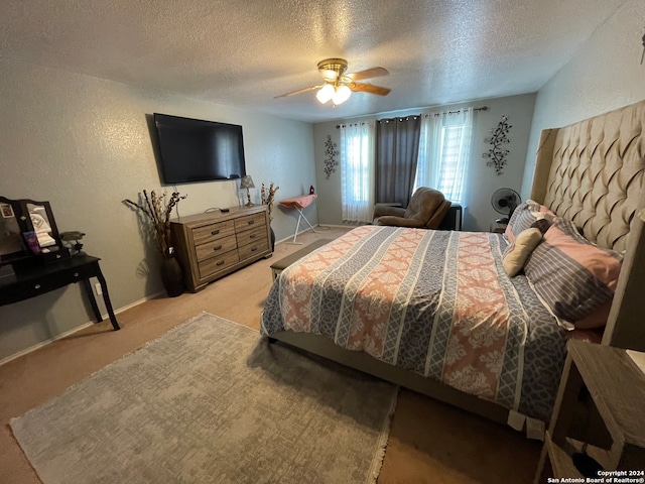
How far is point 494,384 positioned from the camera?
1189mm

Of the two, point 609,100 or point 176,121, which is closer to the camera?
point 609,100

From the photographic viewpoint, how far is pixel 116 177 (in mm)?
2516

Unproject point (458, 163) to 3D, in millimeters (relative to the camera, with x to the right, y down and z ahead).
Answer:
(2196, -1265, 4156)

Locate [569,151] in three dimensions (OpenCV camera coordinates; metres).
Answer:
(1.88, -0.69, 1.95)

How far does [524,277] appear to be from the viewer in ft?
5.15

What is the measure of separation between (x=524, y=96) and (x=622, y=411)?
433cm

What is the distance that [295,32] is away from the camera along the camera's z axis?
1638mm

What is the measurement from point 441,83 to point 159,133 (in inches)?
124

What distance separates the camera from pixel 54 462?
127cm

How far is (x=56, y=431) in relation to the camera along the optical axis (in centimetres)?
143

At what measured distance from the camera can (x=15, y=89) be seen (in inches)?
74.7

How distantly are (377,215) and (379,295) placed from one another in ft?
10.2

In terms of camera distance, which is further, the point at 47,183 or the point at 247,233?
the point at 247,233

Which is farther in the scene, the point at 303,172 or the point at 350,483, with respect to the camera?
the point at 303,172

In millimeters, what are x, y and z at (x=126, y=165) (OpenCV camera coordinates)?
(-1973, -766, 2582)

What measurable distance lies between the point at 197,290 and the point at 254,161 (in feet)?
7.13

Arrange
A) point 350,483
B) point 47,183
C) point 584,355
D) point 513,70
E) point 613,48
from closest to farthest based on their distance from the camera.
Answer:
1. point 584,355
2. point 350,483
3. point 613,48
4. point 47,183
5. point 513,70

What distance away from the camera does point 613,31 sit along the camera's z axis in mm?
1581

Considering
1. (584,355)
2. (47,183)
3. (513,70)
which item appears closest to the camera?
(584,355)

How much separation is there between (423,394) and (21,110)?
349 cm

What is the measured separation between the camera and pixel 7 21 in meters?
1.38

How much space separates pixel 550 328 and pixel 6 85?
3.69 metres
